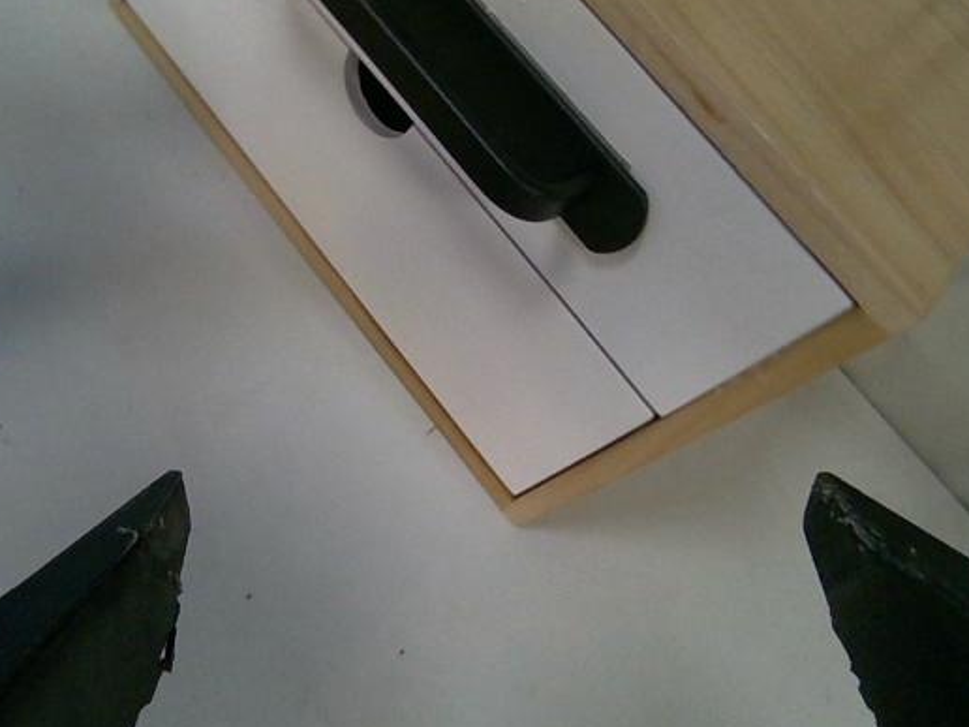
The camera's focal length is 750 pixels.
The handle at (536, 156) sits 140 millimeters from the gripper's fingertips.
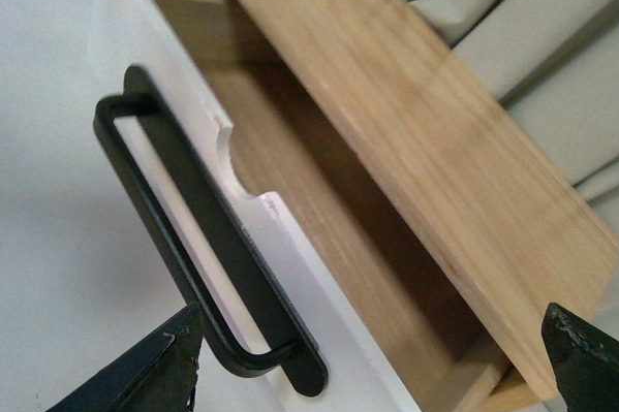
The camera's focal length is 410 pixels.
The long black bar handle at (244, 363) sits 89 millimeters from the gripper's fingertips.
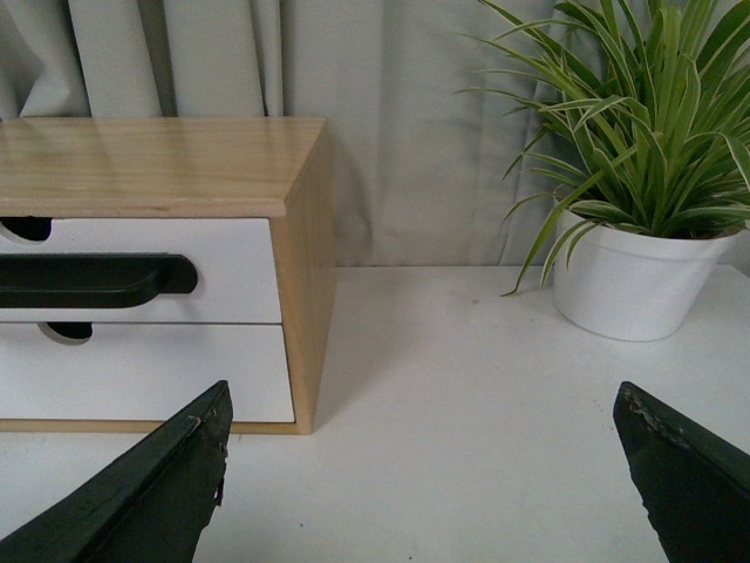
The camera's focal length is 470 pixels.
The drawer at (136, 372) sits 319 millimeters from the gripper's fingertips.
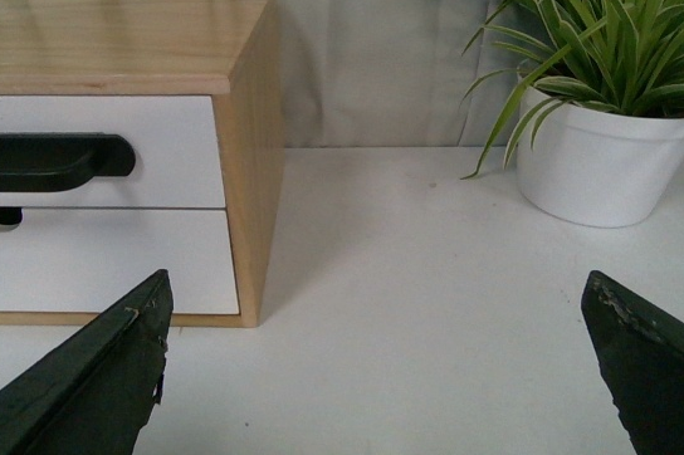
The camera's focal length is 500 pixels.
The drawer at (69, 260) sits 319 millimeters from the gripper's fingertips.
